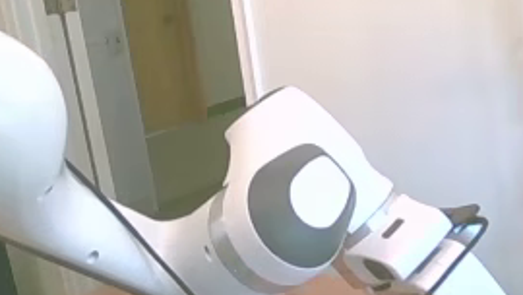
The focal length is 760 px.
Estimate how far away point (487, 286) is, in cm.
58.2
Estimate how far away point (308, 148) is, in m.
0.58
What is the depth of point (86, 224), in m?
0.56
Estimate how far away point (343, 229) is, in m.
0.57
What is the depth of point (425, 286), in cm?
57.8
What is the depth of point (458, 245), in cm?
59.0
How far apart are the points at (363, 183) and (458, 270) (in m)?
0.11
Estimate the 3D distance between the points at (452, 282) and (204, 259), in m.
0.19
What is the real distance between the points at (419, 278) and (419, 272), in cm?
0.6
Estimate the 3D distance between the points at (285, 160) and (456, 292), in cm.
16.3
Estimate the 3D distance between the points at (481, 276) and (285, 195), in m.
0.17
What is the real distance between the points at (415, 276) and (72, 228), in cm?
25.8
